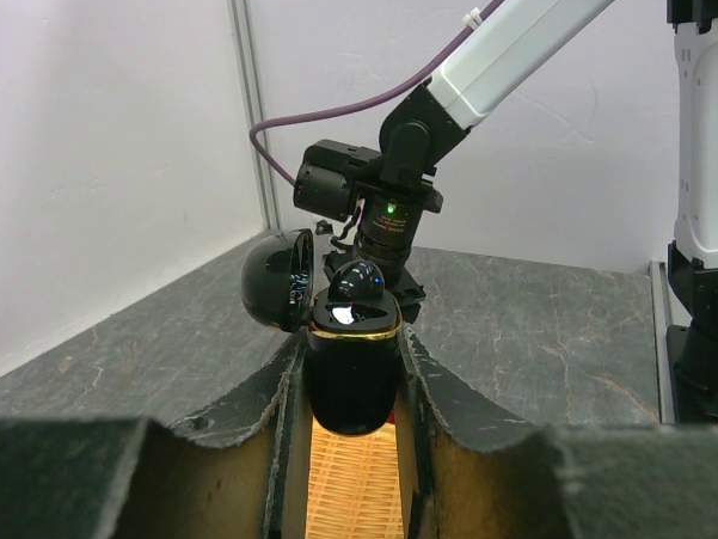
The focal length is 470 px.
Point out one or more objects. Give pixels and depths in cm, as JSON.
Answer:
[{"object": "lid", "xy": [278, 281], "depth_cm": 10.7}, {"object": "glossy black charging case", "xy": [353, 373], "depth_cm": 11.3}, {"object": "glossy black rounded bud", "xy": [359, 279], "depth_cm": 12.5}]

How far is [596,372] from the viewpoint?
0.500 meters

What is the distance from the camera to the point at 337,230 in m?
0.558

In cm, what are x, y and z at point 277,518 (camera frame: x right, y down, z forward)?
(-1.2, 3.6, 6.7)

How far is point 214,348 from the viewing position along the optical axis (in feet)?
1.952

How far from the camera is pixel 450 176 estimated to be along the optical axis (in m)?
0.815

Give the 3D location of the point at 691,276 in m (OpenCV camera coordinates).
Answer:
(0.293, 0.006, 0.406)

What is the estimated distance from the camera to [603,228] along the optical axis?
0.735 meters

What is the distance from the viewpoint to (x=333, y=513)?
355 mm

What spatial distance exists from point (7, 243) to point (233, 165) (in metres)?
0.423

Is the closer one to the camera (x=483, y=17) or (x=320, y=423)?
(x=320, y=423)

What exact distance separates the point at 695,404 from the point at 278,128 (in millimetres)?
809

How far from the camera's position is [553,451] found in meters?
0.036

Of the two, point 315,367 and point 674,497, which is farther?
point 315,367

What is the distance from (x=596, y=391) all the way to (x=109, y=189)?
70.4 cm

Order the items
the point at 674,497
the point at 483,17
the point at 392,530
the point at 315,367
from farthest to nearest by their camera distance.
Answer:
the point at 483,17 > the point at 392,530 > the point at 315,367 > the point at 674,497

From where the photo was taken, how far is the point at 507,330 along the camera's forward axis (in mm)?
585

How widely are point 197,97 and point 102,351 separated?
1.528ft
